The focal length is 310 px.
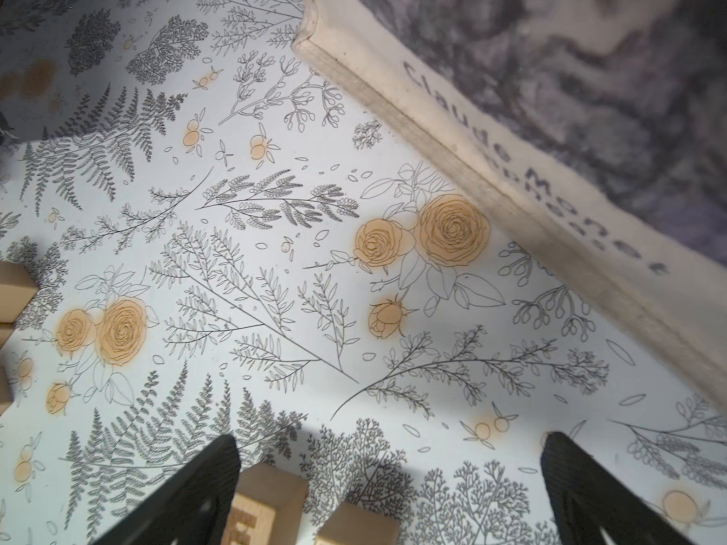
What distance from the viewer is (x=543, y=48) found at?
0.065 metres

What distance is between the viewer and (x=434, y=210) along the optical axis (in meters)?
0.166

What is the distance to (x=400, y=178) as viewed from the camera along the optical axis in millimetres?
176

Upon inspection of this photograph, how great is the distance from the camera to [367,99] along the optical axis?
0.188 meters

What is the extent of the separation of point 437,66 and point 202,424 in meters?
0.196

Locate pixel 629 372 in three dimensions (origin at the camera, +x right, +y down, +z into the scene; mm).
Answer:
(115, 40, 125)

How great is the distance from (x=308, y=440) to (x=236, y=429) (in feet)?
0.140

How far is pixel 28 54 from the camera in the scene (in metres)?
0.308

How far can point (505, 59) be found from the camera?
73mm

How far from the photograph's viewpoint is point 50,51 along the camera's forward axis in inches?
11.83

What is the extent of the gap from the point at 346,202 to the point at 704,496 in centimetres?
19.8

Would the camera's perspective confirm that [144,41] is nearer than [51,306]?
No

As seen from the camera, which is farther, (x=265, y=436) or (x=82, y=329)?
(x=82, y=329)

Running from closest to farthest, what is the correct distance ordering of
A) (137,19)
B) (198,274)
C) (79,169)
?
(198,274) < (79,169) < (137,19)

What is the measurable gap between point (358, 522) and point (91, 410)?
0.180 m

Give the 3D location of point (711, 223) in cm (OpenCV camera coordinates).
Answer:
(7.3, -1.0, 6.0)

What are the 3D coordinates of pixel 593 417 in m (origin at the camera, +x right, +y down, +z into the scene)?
(0.099, 0.058, 0.125)

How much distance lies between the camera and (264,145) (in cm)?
20.9

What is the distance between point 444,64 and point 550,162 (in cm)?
4.1

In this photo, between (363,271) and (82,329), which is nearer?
(363,271)

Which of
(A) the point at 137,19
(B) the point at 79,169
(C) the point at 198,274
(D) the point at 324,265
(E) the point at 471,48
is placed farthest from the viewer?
(A) the point at 137,19

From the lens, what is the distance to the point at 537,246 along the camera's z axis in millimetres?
145

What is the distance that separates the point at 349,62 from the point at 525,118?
15.4cm
